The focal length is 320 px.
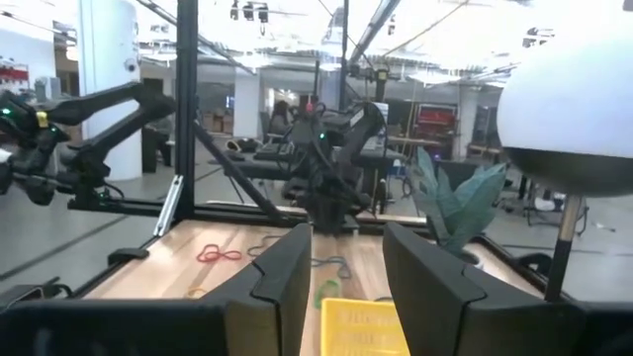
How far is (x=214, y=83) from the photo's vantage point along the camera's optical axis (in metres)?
4.136

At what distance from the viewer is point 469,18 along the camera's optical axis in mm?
3689

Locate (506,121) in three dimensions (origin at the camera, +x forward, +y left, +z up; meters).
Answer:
(0.393, -0.232, 0.074)

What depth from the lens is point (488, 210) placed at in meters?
0.455

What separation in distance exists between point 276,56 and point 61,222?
9.648ft

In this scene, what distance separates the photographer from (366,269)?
60.0 centimetres

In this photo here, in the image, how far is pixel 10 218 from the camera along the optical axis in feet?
9.362

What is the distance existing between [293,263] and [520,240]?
3.870 metres

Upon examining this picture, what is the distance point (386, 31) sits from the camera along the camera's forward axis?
12.432 feet

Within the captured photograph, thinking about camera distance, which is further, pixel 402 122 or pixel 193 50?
pixel 402 122

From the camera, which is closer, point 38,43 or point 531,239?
point 531,239

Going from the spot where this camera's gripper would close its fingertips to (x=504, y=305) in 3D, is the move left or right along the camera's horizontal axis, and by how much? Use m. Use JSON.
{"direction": "right", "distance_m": 0.022}

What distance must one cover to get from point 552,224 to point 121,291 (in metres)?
4.651

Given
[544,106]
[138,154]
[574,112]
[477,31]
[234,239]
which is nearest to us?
[574,112]

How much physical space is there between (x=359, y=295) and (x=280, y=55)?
4.087 meters

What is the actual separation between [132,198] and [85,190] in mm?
102

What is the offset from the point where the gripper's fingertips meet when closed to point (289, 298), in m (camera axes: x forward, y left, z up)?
(-0.042, 0.017, -0.006)

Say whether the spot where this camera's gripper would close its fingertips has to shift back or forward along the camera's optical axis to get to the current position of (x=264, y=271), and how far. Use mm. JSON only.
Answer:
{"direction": "back", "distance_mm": 39}

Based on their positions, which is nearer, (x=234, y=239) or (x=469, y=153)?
(x=234, y=239)

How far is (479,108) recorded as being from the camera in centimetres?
385.9

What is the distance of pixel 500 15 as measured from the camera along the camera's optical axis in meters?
3.645

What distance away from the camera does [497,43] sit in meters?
3.751

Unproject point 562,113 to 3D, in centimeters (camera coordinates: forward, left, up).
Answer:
(33.4, -25.6, 7.1)

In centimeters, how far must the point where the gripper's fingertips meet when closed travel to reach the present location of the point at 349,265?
52.6

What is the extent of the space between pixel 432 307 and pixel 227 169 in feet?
2.414

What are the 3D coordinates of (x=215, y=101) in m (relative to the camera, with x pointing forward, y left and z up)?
(4.190, 1.348, 1.038)

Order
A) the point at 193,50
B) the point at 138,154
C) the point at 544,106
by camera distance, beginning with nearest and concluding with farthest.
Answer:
the point at 544,106 → the point at 193,50 → the point at 138,154
